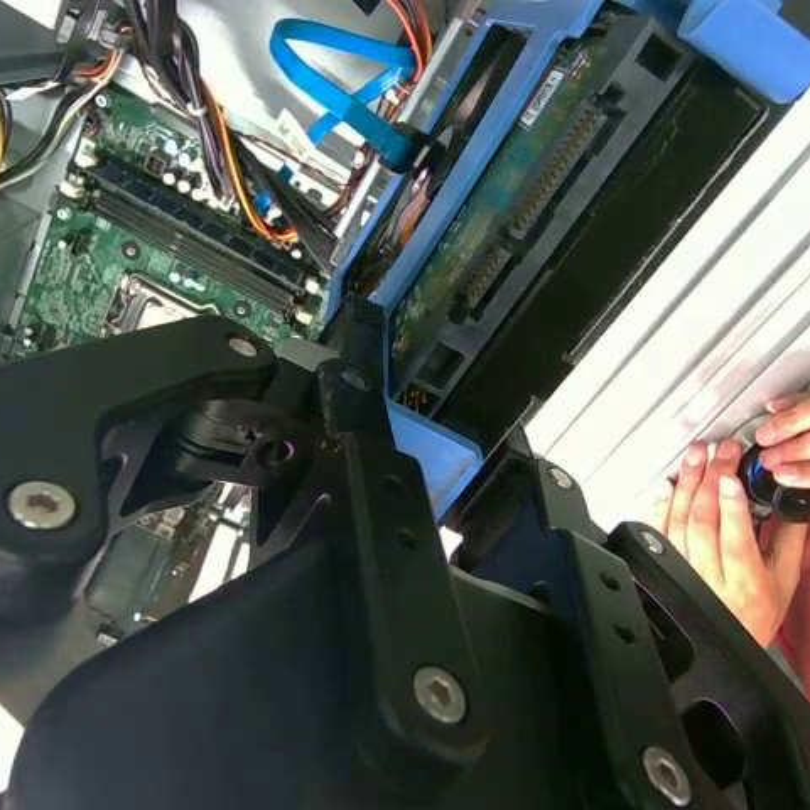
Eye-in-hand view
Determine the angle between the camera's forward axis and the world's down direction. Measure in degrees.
30°
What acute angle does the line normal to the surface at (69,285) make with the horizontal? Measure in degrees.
88°
